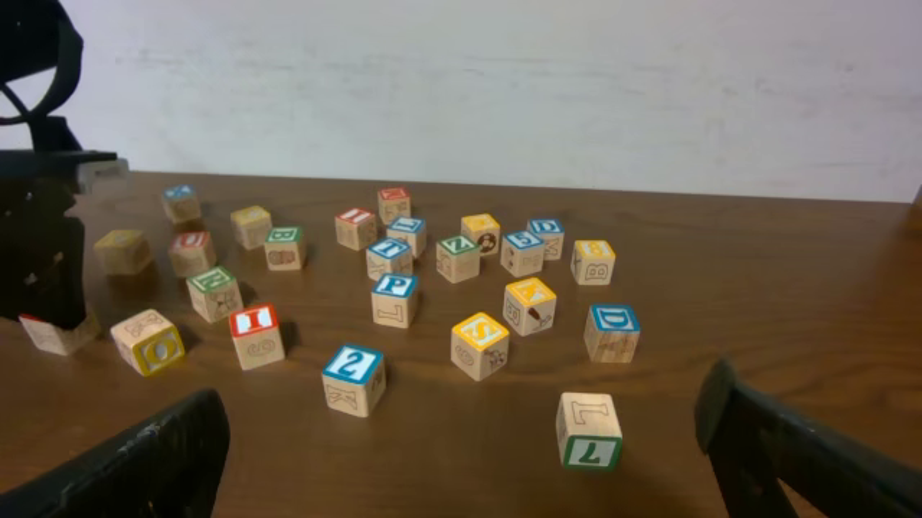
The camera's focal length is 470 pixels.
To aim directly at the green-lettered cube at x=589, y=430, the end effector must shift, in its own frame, down.
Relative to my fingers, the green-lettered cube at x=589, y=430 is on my right.
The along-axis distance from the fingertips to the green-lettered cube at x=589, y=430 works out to 4.6 inches.
